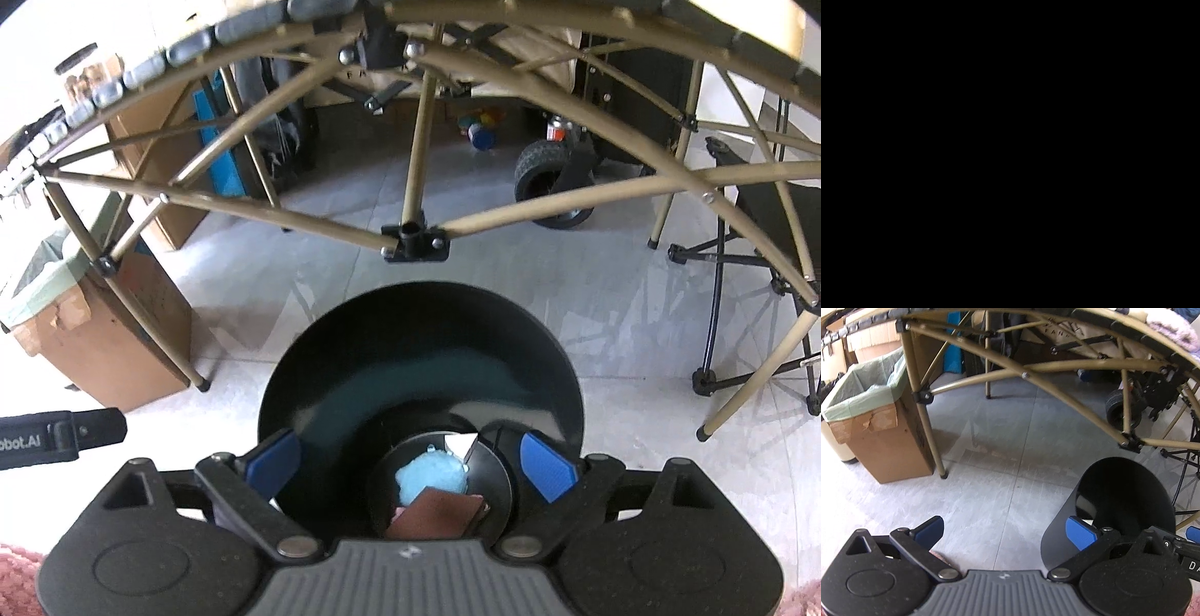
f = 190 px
> Relative to the camera, is the surface at <1163, 468> nearer than the surface at <952, 344>? Yes or no?
Yes
> What depth would a depth sensor at the camera report for the green bag seen at <867, 400> (cm)? A rough figure will do. Leave out the unit.
29
> Depth-wise, the surface at <903, 450> or the surface at <1001, 451>: which comes first?
surface at <903, 450>
> Please tell me the depth of the surface at <1049, 428> as seen from the camera. In cm, please. A rough figure will do. Leave out the unit.
73
> Does the surface at <1040, 541> appear deeper in the image than the surface at <1164, 426>? Yes or no?
No
> Say how far the green bag seen at <867, 400> is from the surface at <1001, 451>. In cm, please. A rough figure will do. Leave out the unit.
45
